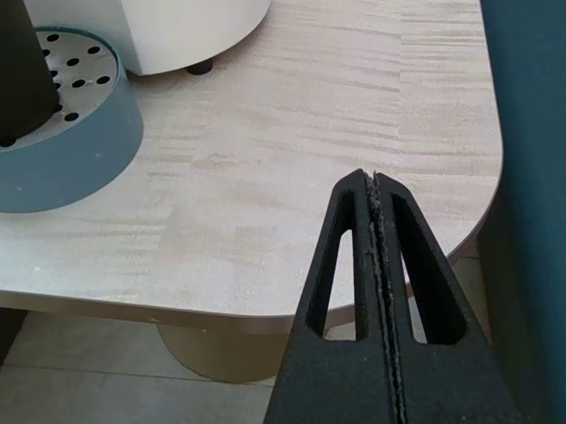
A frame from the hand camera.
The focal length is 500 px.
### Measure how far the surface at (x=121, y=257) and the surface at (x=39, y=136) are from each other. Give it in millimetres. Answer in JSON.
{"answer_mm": 79}

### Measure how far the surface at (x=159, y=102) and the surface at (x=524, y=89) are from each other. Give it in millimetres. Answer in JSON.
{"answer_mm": 657}

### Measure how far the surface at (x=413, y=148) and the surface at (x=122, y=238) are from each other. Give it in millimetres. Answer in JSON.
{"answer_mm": 189}

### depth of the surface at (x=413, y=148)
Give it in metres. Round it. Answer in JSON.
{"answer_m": 0.32}

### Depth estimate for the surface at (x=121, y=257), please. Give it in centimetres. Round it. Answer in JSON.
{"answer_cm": 29}

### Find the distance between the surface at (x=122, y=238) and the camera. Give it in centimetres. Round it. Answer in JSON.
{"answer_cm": 30}

